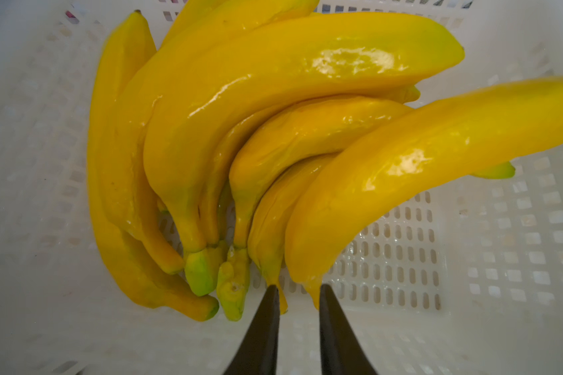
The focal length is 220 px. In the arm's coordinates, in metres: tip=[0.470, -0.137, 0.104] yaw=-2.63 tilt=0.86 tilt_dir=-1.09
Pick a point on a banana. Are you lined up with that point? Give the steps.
Banana: at (467, 133)
Going straight down, the gripper lands at: (297, 284)
Gap right in the picture ≈ 0.075 m
Gap up in the picture ≈ 0.064 m
Picture right, in the arm's axes = (cos(yaw), sin(yaw)) = (cos(-2.63), sin(-2.63)) = (-0.872, -0.490)
Picture up, in the arm's axes = (-sin(yaw), cos(yaw)) = (0.490, -0.872)
Move = gap right × picture right + gap up × picture up = 0.075 × (-0.872, -0.490) + 0.064 × (0.490, -0.872) = (-0.034, -0.093) m
Target = tip + move = (0.470, -0.137) + (-0.034, -0.093) = (0.436, -0.230) m
Length of the move = √((-0.034)² + (-0.093)²) = 0.099 m
Lined up (within 0.02 m)? 0.099 ≥ 0.02, so no
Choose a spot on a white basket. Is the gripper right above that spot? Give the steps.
White basket: at (478, 284)
Going straight down, the gripper lands at: (297, 284)
Gap right in the picture ≈ 0.130 m
Gap up in the picture ≈ 0.001 m
Picture right, in the arm's axes = (cos(yaw), sin(yaw)) = (cos(-2.63), sin(-2.63)) = (-0.872, -0.490)
Picture up, in the arm's axes = (-sin(yaw), cos(yaw)) = (0.490, -0.872)
Move = gap right × picture right + gap up × picture up = 0.130 × (-0.872, -0.490) + 0.001 × (0.490, -0.872) = (-0.113, -0.065) m
Target = tip + move = (0.470, -0.137) + (-0.113, -0.065) = (0.357, -0.202) m
Length of the move = √((-0.113)² + (-0.065)²) = 0.130 m
Lined up (within 0.02 m)? 0.130 ≥ 0.02, so no
